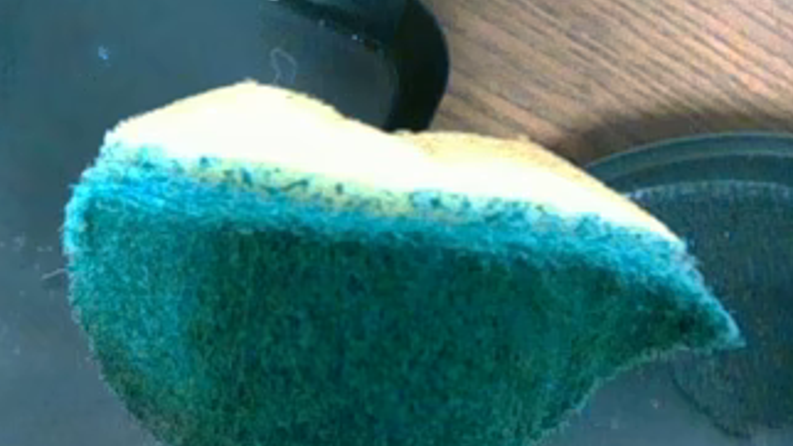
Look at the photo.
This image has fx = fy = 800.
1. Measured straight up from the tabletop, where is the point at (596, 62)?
It's 0.000 m up.
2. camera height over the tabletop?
It's 0.293 m up.
